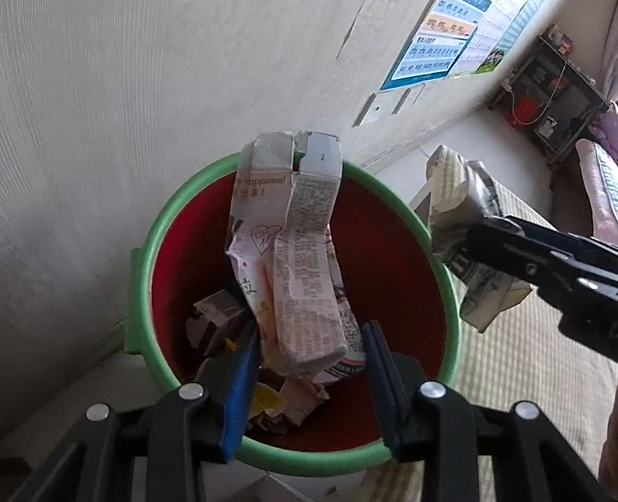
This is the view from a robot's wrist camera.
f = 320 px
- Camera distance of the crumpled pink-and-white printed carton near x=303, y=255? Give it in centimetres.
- In camera coordinates, the crumpled pink-and-white printed carton near x=303, y=255 has a depth of 12.6 cm.
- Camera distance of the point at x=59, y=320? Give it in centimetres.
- In camera coordinates, the point at x=59, y=320 has a depth of 34.8 cm.
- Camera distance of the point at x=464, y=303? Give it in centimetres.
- In camera coordinates, the point at x=464, y=303 has a depth of 15.5 cm.
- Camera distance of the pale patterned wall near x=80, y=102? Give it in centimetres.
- In camera coordinates, the pale patterned wall near x=80, y=102 has a depth of 18.4 cm.
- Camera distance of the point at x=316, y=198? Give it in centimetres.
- In camera coordinates, the point at x=316, y=198 has a depth of 13.0 cm.
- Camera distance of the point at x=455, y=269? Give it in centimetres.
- In camera coordinates, the point at x=455, y=269 has a depth of 15.4 cm.
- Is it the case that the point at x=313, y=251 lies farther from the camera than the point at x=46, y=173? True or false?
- False.
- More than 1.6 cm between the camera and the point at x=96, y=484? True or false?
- True.
